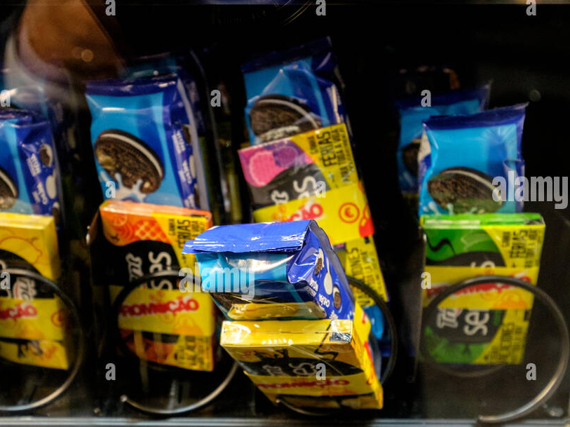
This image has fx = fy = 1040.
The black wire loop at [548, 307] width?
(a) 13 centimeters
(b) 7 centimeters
b
